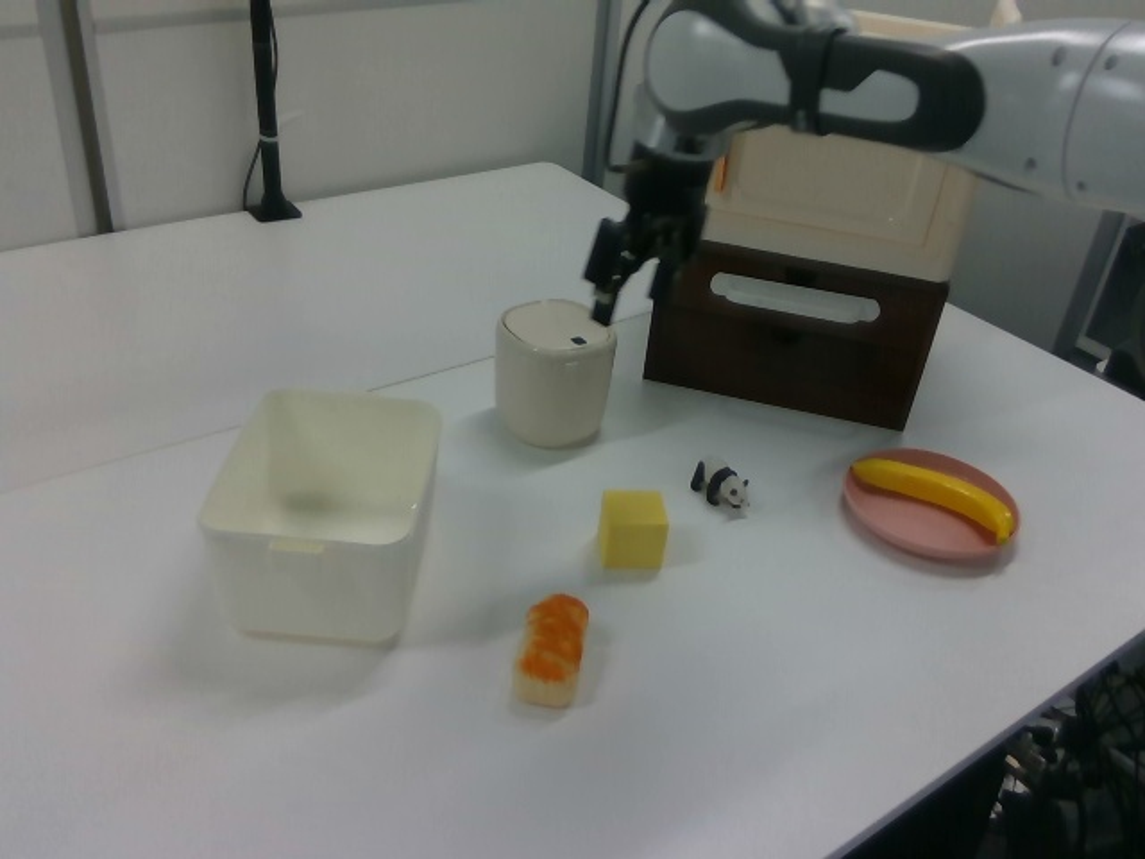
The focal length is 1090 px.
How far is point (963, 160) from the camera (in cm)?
69.1
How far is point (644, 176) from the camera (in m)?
0.947
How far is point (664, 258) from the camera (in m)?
1.061
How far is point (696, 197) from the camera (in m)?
0.960
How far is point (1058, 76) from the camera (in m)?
0.645
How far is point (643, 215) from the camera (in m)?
0.962
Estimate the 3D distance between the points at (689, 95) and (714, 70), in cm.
2.6
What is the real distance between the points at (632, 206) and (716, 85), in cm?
21.7
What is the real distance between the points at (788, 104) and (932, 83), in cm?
10.0
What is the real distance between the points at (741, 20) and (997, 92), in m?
0.182
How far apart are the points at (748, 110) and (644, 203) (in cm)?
21.3
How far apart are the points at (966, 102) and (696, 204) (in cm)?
32.9
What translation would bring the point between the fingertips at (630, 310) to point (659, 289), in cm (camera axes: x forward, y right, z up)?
2.3, 2.9, 2.4
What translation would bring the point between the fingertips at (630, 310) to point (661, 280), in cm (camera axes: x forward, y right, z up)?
1.9, 3.1, 3.2
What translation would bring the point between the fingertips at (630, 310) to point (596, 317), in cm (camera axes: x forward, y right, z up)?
-4.3, -3.4, -1.1
